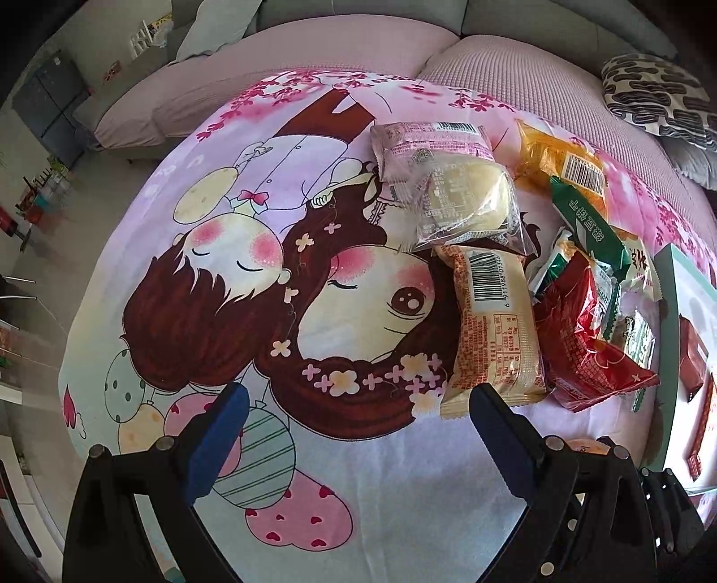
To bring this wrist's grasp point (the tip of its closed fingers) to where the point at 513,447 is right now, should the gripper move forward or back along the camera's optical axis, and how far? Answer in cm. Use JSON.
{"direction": "back", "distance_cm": 6.1}

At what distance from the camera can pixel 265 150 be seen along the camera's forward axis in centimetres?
20.9

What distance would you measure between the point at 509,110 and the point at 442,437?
0.344 m

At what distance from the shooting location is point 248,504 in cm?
13.0

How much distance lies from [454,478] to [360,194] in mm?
197

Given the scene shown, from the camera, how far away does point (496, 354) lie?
4.48 inches

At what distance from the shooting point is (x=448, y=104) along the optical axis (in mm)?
230

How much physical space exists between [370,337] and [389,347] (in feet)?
0.042

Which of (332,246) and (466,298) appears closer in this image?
(466,298)

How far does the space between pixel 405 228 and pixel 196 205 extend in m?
0.177

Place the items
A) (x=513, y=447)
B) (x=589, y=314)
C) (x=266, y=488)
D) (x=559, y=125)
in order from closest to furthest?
(x=513, y=447), (x=589, y=314), (x=266, y=488), (x=559, y=125)

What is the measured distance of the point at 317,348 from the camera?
16.2 cm

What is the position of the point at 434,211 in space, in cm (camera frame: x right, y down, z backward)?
(4.2, -5.3, -13.9)

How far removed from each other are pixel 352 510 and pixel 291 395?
77 millimetres

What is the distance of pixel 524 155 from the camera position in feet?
0.559

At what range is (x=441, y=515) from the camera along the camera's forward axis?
120 mm

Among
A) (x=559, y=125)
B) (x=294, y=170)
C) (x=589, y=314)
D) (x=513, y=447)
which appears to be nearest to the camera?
(x=513, y=447)

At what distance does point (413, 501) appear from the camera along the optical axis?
125 millimetres

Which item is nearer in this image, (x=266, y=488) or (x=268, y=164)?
(x=266, y=488)

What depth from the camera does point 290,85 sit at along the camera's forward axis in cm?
26.7

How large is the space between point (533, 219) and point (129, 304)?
34.1cm

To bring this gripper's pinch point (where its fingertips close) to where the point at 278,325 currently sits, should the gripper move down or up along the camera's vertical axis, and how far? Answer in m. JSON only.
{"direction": "up", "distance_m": 0.024}

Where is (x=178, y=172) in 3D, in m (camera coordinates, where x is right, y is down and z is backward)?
(-0.191, -0.145, -0.221)

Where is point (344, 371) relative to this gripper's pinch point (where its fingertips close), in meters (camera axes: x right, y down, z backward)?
(-0.007, 0.001, -0.025)

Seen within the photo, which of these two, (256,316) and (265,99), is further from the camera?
(265,99)

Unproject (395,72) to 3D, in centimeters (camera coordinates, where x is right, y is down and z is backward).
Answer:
(6.2, -38.3, -32.2)

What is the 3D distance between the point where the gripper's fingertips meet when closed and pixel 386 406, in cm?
3.0
